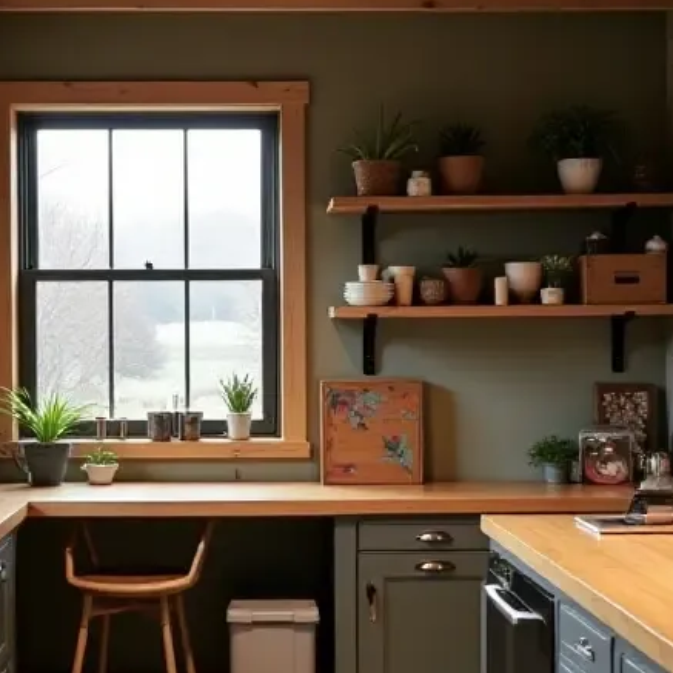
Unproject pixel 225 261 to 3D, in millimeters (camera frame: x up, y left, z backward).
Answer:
(281, 417, -6039)

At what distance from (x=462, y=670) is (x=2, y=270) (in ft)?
7.24

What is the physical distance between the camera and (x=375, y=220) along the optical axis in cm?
589

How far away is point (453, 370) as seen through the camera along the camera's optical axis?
5978mm

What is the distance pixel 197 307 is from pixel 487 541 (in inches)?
57.6

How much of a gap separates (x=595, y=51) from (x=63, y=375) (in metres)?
2.31

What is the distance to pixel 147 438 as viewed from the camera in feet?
19.4

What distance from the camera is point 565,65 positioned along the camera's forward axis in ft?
19.7

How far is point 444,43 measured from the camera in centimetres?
599

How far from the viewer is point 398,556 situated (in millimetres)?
5351

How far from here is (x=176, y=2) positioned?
5.47 m

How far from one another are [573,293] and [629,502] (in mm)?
880

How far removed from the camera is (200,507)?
5.29m

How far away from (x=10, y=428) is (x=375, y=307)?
143cm

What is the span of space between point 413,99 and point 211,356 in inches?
47.8

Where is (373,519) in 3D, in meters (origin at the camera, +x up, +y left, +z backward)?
(-0.61, -0.12, -5.35)

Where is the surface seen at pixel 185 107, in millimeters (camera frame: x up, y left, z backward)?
(833, 551, -5888)

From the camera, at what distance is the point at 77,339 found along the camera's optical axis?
19.8 ft
